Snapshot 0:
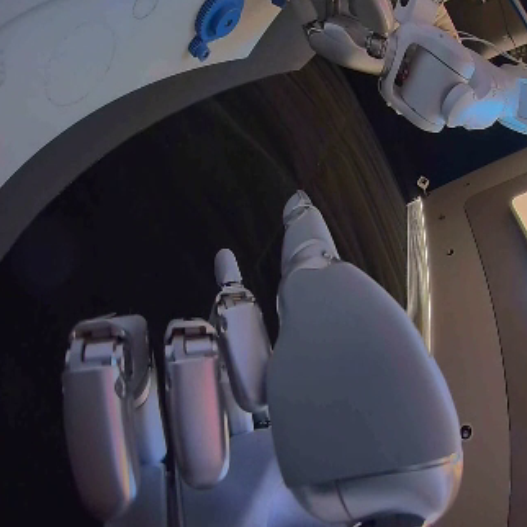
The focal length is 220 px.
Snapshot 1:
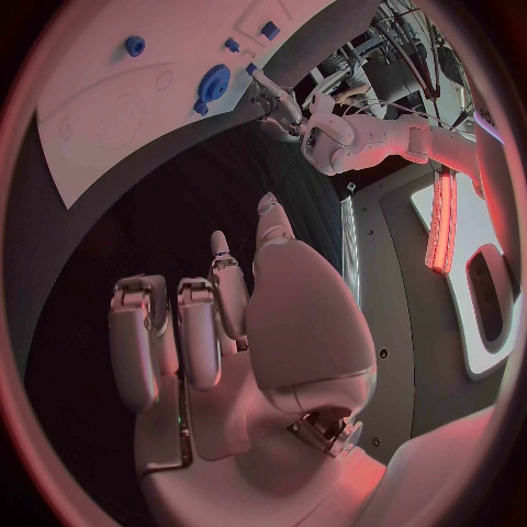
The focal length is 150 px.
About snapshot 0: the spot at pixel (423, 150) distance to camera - 2.3m
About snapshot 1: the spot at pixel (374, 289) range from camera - 1.4m
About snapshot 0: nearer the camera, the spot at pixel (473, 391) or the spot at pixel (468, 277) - The spot at pixel (473, 391)
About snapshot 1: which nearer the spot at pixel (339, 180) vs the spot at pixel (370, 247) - The spot at pixel (370, 247)
